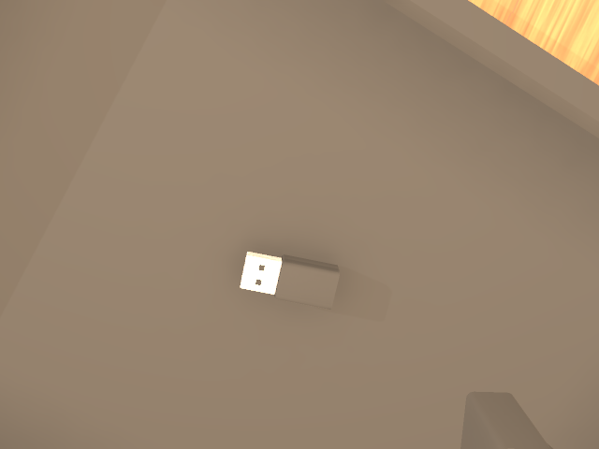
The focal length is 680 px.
**Depth to the tray @ column 219, row 143, please.
A. 0.22 m B. 0.12 m**
A

**How far is the plug @ column 291, row 279 from where the picture was taken?
A. 0.47 m B. 0.22 m C. 0.99 m**
B

**Say the depth of the surface at column 13, row 251.
A. 0.43 m B. 0.82 m C. 0.23 m**
C

